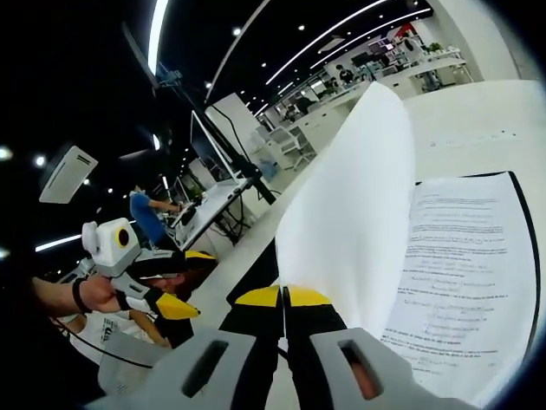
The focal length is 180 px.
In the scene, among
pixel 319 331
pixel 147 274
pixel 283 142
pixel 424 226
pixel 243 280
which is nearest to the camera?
pixel 319 331

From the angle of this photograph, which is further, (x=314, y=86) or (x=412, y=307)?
(x=314, y=86)

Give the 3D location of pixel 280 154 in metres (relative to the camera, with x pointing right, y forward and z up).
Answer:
(0.141, 3.514, 0.990)

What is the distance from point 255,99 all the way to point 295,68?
1.624m

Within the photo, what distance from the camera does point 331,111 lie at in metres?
2.214

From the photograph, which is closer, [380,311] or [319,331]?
[319,331]

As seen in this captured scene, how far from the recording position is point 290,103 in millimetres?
4850

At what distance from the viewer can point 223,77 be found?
12.045 feet

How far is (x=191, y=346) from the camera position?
46 millimetres

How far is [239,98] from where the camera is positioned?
4414mm

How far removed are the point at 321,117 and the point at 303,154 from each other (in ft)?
3.215

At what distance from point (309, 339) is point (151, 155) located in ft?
6.354

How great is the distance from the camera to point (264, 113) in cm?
511.9

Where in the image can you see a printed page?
[464,257]

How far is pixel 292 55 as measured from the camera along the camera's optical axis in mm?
3910

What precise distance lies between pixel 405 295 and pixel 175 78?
84.5 centimetres

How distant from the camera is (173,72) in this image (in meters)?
0.493

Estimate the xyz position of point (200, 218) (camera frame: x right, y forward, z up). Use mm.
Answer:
(-232, 554, -41)
